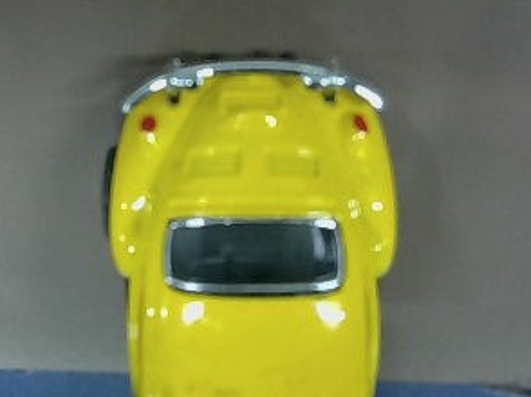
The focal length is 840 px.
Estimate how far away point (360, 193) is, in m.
0.131
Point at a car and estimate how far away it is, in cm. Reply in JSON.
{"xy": [251, 304], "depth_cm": 12.8}
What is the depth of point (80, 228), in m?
0.160
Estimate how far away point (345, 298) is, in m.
0.129
